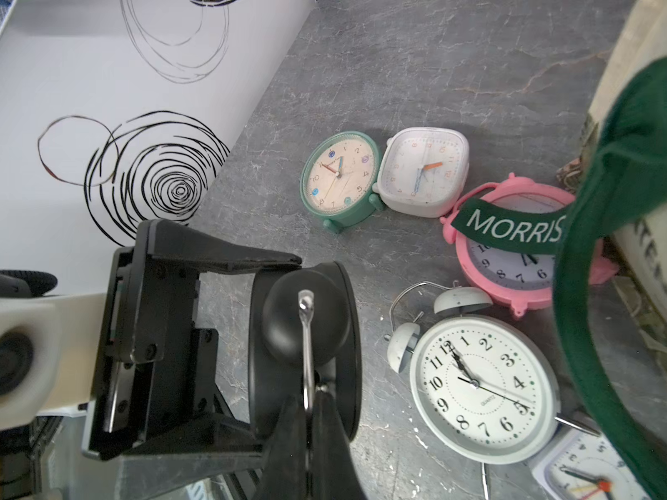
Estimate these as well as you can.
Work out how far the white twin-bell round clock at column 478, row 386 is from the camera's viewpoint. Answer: 24.4 cm
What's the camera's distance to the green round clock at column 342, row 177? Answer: 39.5 cm
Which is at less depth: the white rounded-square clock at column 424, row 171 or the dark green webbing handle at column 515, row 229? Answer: The dark green webbing handle
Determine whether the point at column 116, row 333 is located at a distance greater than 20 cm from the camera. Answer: No
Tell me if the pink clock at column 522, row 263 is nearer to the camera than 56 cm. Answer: Yes
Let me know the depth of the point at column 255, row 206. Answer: 50.9 cm
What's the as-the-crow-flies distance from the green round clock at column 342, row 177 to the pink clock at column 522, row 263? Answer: 22.8 cm
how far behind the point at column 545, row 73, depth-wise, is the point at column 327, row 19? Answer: 22.2 cm
